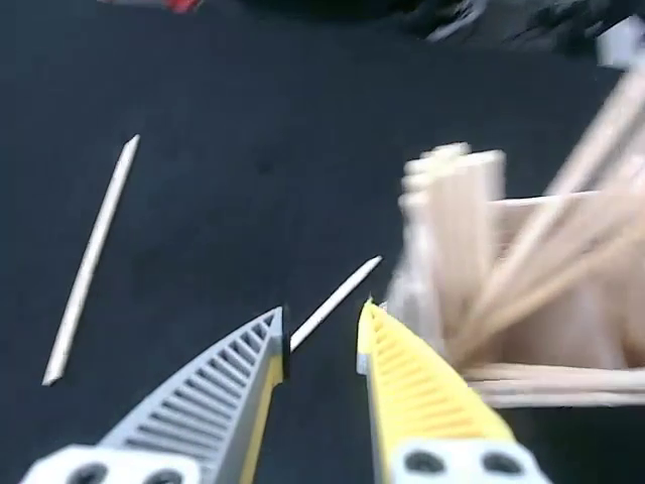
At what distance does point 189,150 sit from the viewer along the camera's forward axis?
370 millimetres

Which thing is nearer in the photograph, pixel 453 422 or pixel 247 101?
pixel 453 422

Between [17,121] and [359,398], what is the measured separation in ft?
1.149

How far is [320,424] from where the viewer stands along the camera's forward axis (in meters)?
0.294

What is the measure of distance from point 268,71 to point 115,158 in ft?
0.486

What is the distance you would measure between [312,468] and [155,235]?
194 millimetres

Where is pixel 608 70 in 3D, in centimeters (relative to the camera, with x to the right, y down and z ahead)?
(25.9, -14.5, 40.0)

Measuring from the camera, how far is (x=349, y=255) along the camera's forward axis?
33.5 centimetres

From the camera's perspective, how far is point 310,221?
34.6cm

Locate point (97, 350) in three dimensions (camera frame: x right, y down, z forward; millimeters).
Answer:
(-145, 77, 312)

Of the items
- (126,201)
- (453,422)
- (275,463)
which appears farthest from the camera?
(126,201)

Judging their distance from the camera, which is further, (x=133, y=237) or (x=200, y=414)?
(x=133, y=237)

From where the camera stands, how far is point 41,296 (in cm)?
32.6

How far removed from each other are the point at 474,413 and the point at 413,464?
0.72 inches

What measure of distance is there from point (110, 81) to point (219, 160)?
0.126 metres

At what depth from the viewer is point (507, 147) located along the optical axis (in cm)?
37.1

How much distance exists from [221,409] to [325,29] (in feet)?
1.300

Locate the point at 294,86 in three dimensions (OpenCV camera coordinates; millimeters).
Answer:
(-15, -129, 394)

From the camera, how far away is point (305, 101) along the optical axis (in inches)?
15.27

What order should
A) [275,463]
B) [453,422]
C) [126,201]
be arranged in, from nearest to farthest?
[453,422]
[275,463]
[126,201]

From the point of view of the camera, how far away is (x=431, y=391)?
3.72 inches

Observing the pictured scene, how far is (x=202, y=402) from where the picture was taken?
3.54 inches

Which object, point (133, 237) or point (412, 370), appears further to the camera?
point (133, 237)
